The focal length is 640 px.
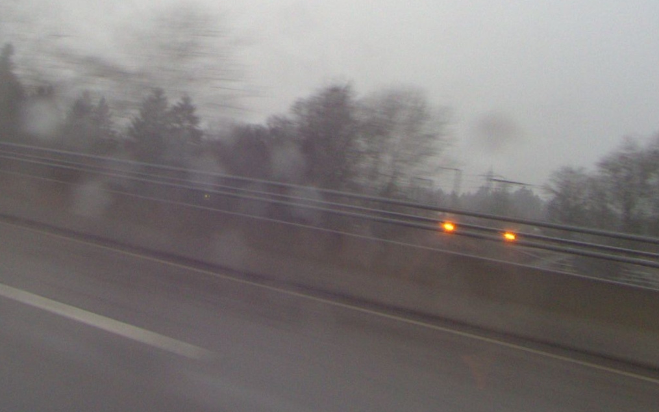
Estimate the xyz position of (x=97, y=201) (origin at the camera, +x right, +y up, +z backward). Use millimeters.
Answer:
(-3951, 62, -10514)

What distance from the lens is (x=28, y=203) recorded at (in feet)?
36.1

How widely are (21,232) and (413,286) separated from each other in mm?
6097

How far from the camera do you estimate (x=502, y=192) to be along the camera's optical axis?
169ft

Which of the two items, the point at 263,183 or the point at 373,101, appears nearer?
the point at 263,183

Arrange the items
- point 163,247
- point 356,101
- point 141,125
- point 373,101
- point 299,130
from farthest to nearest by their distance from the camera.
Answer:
point 299,130 > point 356,101 > point 373,101 > point 141,125 > point 163,247

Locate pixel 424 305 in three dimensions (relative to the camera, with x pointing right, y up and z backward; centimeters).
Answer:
(113, -117, -829)

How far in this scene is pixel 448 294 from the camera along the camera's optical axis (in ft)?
27.4

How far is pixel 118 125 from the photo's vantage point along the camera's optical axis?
17.4 metres

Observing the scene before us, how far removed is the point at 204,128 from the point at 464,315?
15.2 m

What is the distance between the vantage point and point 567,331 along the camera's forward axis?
779 centimetres

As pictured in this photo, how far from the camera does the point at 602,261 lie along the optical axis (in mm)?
7805

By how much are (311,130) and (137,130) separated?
34439mm

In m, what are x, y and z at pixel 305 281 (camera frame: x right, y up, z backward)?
(-0.36, -0.99, -8.89)

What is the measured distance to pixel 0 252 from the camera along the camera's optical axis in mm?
7588

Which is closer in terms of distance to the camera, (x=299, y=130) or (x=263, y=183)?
(x=263, y=183)

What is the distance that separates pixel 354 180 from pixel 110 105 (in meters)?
35.8

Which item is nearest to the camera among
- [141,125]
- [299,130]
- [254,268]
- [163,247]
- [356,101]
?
[254,268]

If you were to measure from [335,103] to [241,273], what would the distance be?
170 ft

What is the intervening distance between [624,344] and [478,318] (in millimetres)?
1478

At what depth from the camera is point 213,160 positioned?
69.0ft

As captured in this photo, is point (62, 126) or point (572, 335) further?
point (62, 126)

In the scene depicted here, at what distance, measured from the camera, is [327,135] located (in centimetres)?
5324
